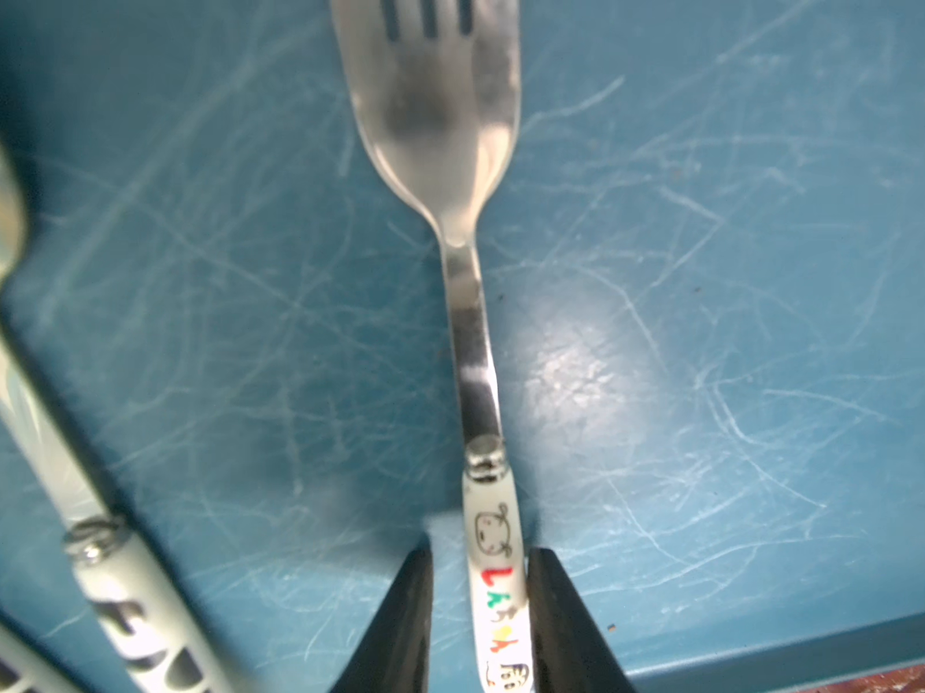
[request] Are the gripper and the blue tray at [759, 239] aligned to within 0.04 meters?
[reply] No.
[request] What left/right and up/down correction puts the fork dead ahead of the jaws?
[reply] Left by 0.01 meters; up by 0.10 meters.
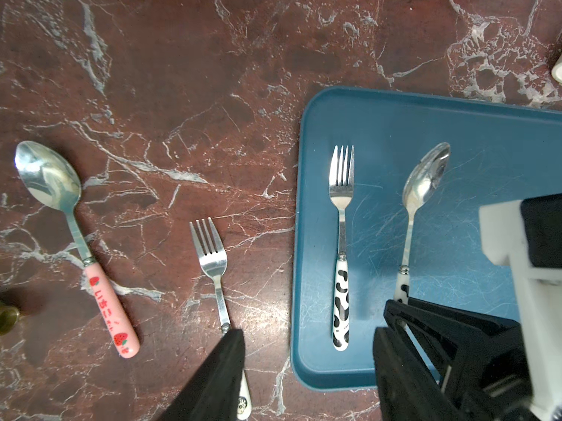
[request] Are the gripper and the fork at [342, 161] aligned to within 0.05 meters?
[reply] Yes.
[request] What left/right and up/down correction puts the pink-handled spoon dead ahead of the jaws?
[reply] Left by 0.19 meters; up by 0.02 meters.
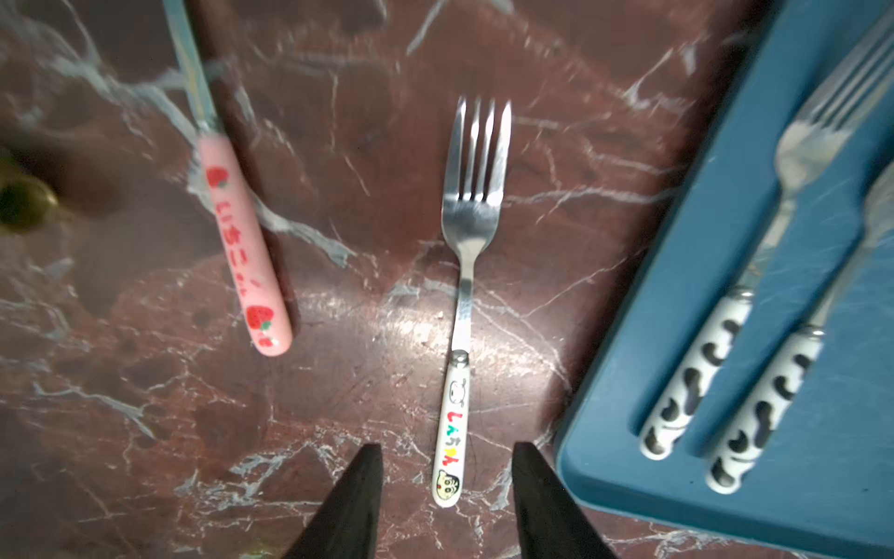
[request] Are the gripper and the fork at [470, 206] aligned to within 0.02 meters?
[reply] No.
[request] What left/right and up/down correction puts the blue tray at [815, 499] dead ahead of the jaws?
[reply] Right by 0.22 meters; down by 0.10 meters.
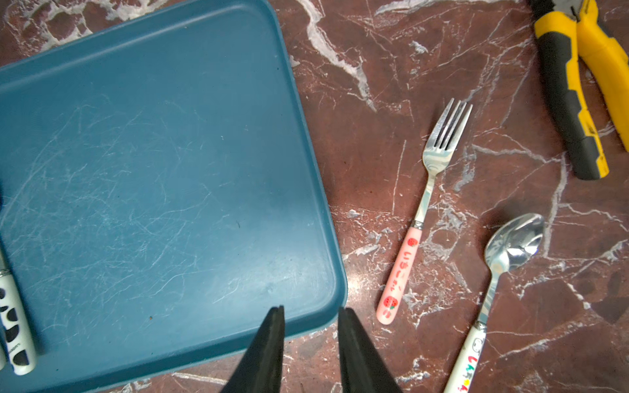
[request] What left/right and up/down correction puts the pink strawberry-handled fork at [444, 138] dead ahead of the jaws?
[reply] Right by 0.11 meters; up by 0.04 meters.
